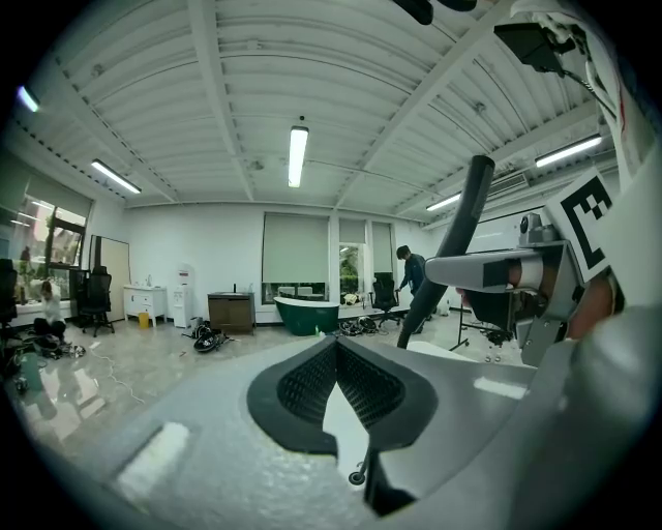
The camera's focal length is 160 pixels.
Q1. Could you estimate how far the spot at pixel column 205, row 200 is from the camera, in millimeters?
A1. approximately 2613 millimeters

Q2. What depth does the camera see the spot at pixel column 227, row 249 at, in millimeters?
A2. approximately 2876 millimeters

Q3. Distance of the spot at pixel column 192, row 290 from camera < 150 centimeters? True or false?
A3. false

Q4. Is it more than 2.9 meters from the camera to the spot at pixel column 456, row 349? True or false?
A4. false

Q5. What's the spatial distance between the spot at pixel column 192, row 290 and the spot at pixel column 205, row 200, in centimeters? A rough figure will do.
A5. approximately 190 centimeters

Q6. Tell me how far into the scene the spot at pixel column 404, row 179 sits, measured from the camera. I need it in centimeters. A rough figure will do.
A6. approximately 261 centimeters

